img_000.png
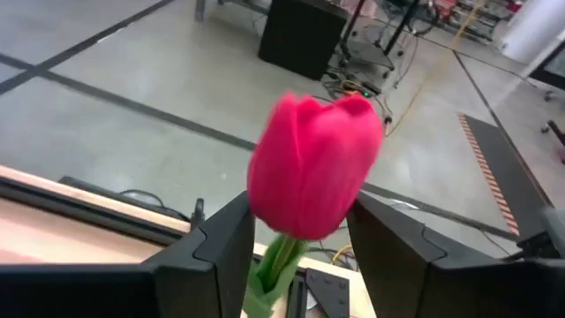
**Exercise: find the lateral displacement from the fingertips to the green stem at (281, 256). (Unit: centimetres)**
left by 1.0

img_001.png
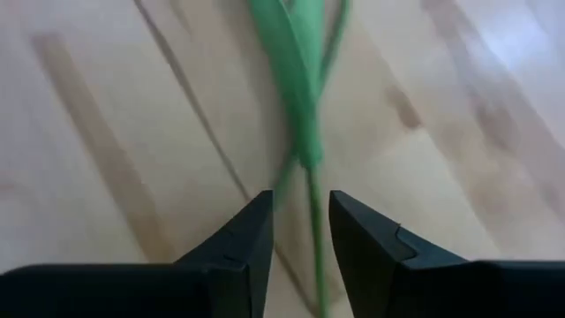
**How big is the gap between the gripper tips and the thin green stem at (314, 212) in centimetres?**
1.1

